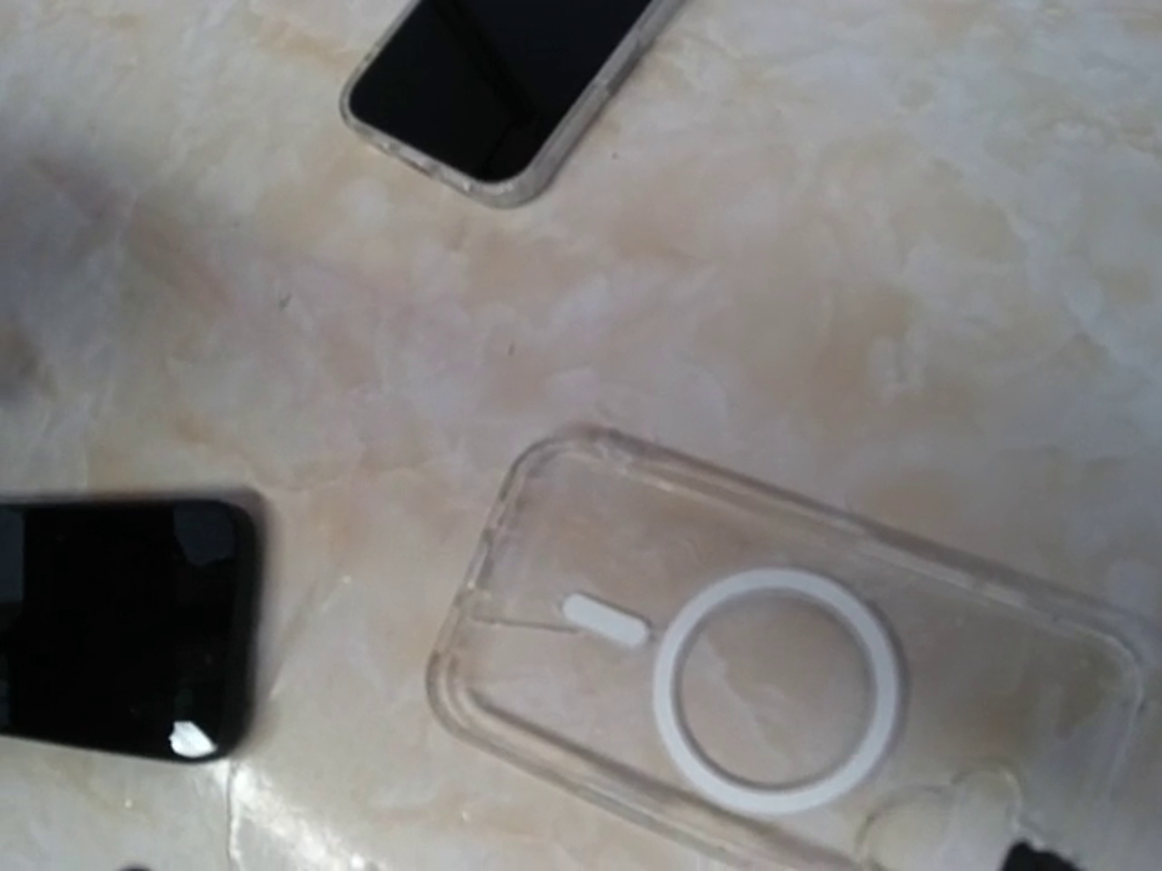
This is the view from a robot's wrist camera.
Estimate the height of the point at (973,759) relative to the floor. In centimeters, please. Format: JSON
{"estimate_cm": 0.0}
